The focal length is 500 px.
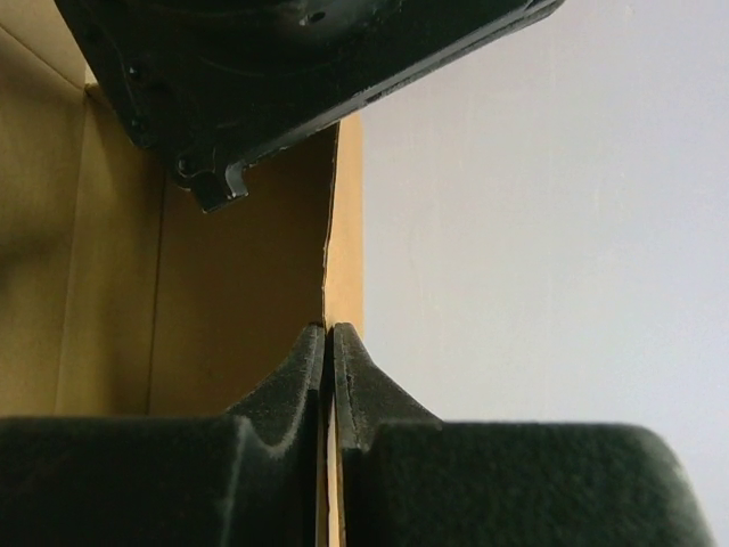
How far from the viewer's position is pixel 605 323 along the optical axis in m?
0.59

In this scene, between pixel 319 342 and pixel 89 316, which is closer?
pixel 319 342

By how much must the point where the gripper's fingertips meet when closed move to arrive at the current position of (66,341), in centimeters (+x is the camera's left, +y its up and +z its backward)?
(8.5, -0.4, -0.5)

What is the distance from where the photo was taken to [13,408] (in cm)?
13.4

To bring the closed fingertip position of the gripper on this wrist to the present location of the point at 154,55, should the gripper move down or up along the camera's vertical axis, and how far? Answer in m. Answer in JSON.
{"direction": "up", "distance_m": 0.061}

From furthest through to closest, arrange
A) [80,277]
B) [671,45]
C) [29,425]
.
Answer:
[671,45] → [80,277] → [29,425]

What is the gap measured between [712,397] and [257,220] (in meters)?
0.62

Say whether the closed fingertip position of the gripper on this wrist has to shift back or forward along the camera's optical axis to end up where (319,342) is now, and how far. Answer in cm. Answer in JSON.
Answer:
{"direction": "back", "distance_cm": 2.5}

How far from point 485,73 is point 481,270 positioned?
0.22 meters

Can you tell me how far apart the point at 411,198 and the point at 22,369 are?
488 mm

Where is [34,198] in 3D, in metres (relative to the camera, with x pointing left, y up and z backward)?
(0.100, 0.023, -0.143)

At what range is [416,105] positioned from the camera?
1.823 feet

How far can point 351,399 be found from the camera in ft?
0.28

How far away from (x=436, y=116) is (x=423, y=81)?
1.59 inches

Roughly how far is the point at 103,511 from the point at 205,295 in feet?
0.58

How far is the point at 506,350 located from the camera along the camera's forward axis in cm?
62.1

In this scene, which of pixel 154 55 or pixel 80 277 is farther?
pixel 80 277

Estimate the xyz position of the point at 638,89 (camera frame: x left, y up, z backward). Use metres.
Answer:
(-0.278, 0.187, -0.520)

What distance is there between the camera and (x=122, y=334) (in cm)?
18.0

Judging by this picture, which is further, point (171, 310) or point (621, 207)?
point (621, 207)

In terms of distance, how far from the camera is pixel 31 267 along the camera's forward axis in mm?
141

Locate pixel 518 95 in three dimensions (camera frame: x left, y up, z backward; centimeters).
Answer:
(-16.3, 18.9, -53.8)

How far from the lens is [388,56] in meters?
0.09

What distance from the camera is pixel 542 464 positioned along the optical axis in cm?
3.3

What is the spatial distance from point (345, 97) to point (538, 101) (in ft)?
1.64

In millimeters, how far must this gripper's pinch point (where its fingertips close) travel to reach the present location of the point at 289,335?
50

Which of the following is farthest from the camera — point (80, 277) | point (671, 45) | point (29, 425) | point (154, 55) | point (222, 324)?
point (671, 45)
